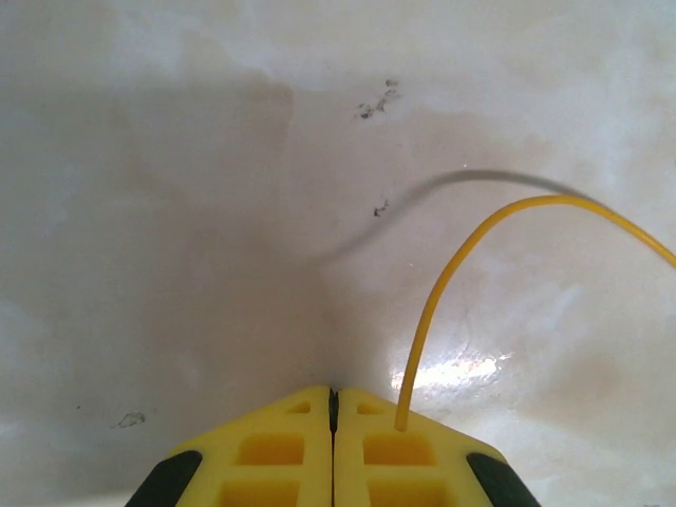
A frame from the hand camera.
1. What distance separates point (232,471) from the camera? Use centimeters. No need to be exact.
Its depth is about 6 centimeters.
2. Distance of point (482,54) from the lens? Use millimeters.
Looks like 84 millimeters.
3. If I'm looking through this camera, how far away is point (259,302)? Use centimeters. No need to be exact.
Around 9 centimeters.
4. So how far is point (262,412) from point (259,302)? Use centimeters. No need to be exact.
Around 2 centimeters, point to point.
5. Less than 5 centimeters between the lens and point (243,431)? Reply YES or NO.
NO
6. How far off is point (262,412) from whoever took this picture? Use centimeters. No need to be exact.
Approximately 8 centimeters.
